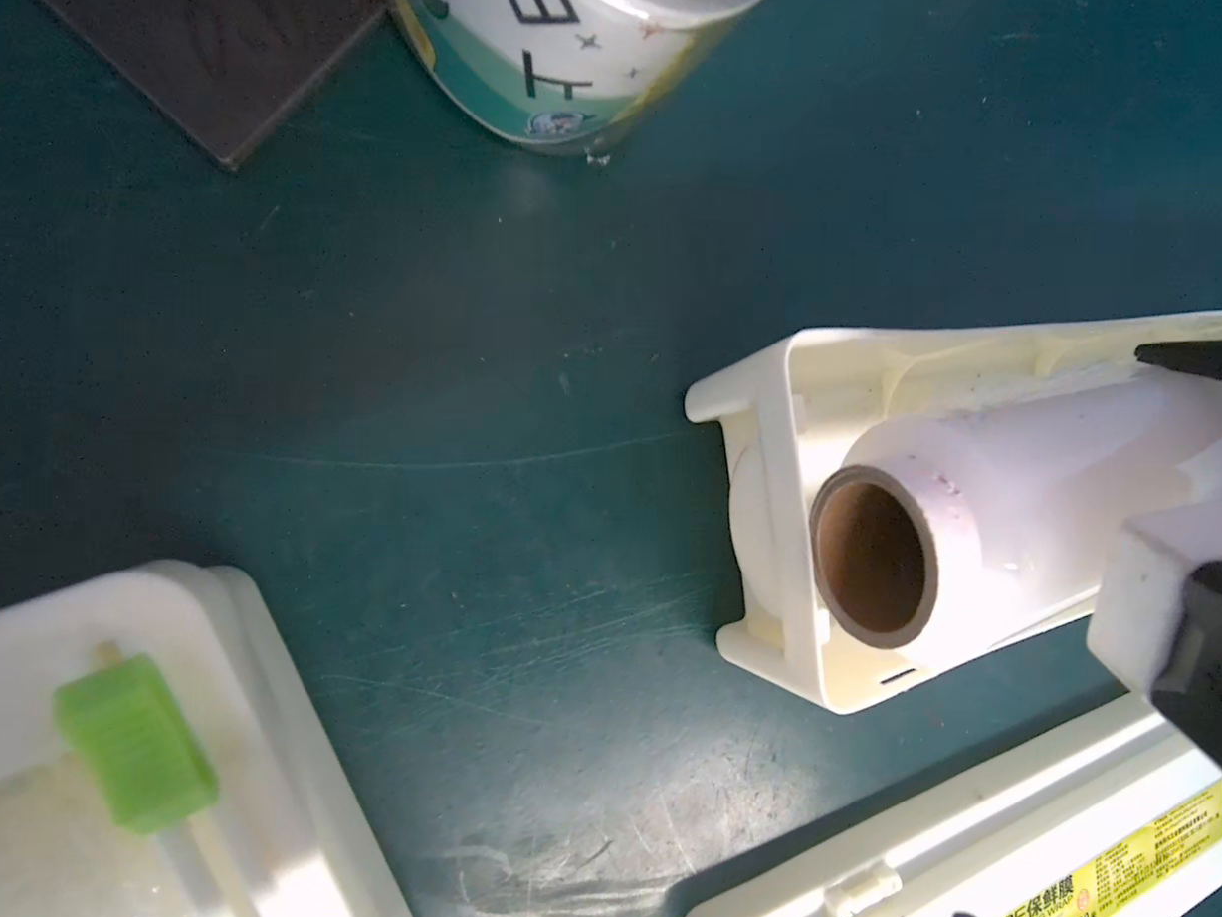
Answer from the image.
[INFO] length of the green slider (millimetres): 23
[INFO] depth of the green slider (millimetres): 92
